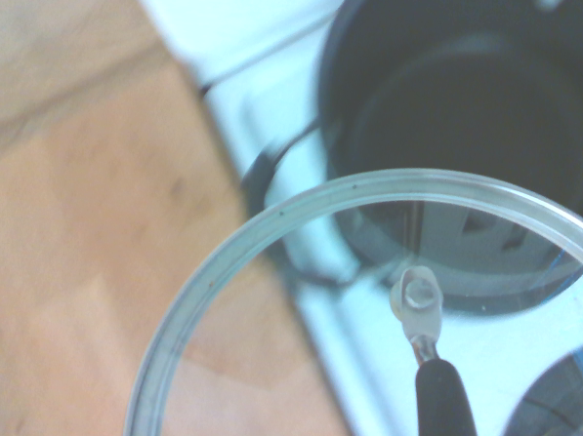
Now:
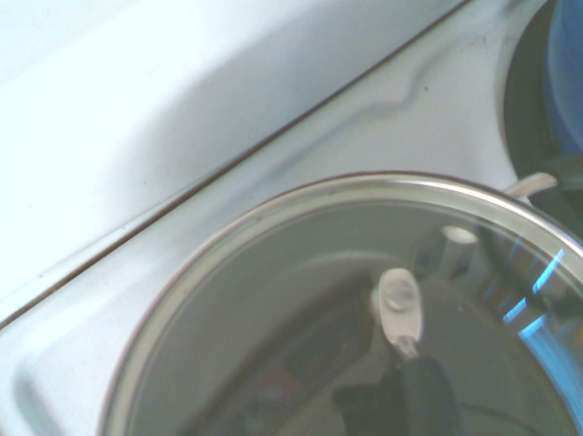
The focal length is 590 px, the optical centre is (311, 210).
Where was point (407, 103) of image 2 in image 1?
out of view
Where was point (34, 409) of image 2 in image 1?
[249, 127]
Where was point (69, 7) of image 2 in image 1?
out of view
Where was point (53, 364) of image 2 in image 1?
[264, 101]
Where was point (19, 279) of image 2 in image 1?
[254, 33]
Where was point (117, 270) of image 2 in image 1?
[313, 45]
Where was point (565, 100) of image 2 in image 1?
out of view
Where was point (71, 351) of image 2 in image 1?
[277, 95]
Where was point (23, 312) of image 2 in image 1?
[249, 65]
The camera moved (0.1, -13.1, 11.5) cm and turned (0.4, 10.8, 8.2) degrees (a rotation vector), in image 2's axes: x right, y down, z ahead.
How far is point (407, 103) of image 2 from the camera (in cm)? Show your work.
Match in image 1: out of view, so can't triangulate
Estimated depth ≈ 31.3 cm
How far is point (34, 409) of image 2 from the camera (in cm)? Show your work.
Match in image 1: (249, 127)
Lens distortion: small
With the camera's turn undone = (249, 127) rotated by (-0.4, -10.8, -8.2) degrees = (122, 146)
Disparity in y = 146 − 409 = -263 px
Pixels from centre = 146 − 210 = -64 px
Depth = (focal length × move down − pixels from centre × move ahead) ÷ disparity = (590 × (-13.1) − (-64) × 11.5) ÷ (-263) = (-7729 − (-736)) ÷ (-263) = -6993 ÷ (-263) = 26.6 cm
